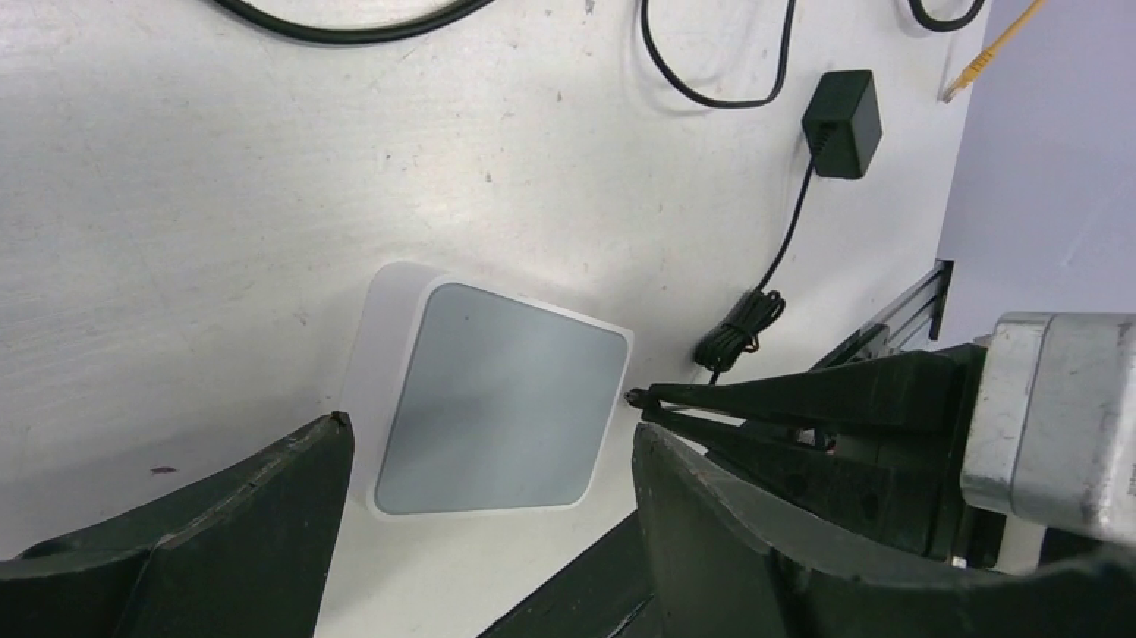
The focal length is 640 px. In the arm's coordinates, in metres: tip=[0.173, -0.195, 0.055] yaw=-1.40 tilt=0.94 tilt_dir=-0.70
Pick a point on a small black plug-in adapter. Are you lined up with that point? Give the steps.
Small black plug-in adapter: pixel (840, 116)
Where the gripper would land if lowered vertically: (417, 400)
Offset right in the image: about 0.270 m
Offset up in the image: about 0.076 m
Image right, in the arm's axes = (cos(yaw), sin(yaw)) = (cos(-1.40), sin(-1.40)) = (0.170, -0.985)
Image up, in the arm's axes = (-sin(yaw), cos(yaw)) = (0.985, 0.170)
Move = offset right * image right + offset up * image up = 0.270 * (0.170, -0.985) + 0.076 * (0.985, 0.170) = (0.121, -0.253) m
New position = tip + move = (0.173, -0.195) + (0.121, -0.253) = (0.294, -0.448) m
Length of the move = sqrt(0.121^2 + (-0.253)^2) = 0.280 m
Lined up (within 0.02 m)? 0.280 >= 0.02, so no
